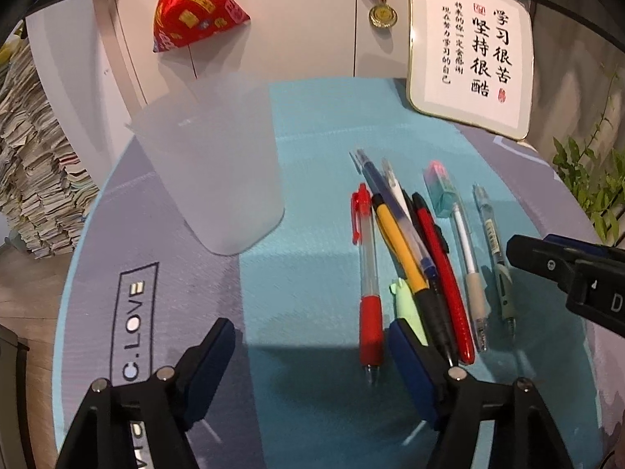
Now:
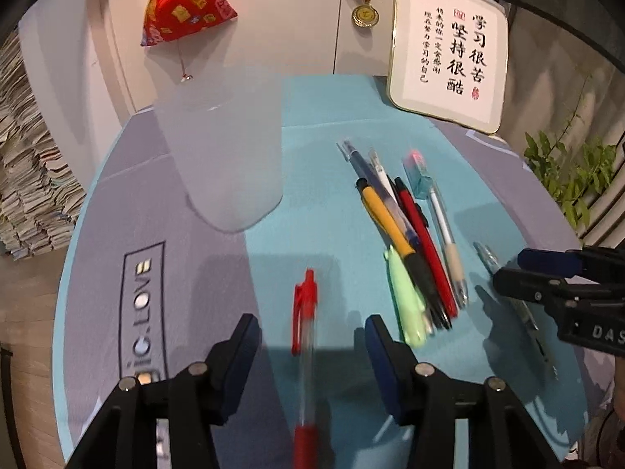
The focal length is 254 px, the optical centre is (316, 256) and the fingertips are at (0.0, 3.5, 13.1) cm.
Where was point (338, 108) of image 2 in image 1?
[354, 114]
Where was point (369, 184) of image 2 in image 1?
[383, 201]
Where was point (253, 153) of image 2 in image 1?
[242, 171]
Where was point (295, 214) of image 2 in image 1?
[295, 237]
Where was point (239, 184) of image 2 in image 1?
[228, 206]
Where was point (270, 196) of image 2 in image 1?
[267, 216]
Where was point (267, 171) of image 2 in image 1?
[261, 190]
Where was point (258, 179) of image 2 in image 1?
[251, 199]
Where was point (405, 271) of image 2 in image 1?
[415, 309]
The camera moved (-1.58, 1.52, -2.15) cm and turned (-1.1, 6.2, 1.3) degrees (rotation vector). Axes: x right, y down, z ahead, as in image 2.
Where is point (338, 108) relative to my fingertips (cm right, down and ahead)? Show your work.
Same point in image 1: (354, 114)
Lens distortion: too large to triangulate
Depth by eye ~ 28.0 cm
Right of the camera ~ 2.9 cm
Down from the camera ~ -18.6 cm
Offset = (right, down, depth) - fingertips = (2.9, -18.6, 28.0) - (0.0, 3.5, 13.1) = (2.9, -22.1, 14.9) cm
Between the fingers? no
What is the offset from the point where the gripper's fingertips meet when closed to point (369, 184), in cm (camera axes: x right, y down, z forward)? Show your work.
Same point in image 1: (383, 201)
Lens distortion: small
With the camera's turn undone = (383, 201) rotated by (1.1, -6.2, -1.3) degrees = (353, 196)
Parallax in x = 353 - 369 = -16 px
Pixels from centre = 353 - 316 = 37 px
Depth = (focal length * move right - pixels from centre * move ahead) / parallax = (254 * (-1.58) - 37 * (-2.15)) / (-16) = (-401.32 - (-79.55)) / (-16) = -321.77 / (-16) = 20.1 cm
Right of the camera ~ 4.4 cm
Down from the camera ~ -6.0 cm
Offset = (right, down, depth) - fingertips = (4.4, -6.0, 20.1) - (0.0, 3.5, 13.1) = (4.4, -9.5, 7.0) cm
Between the fingers? no
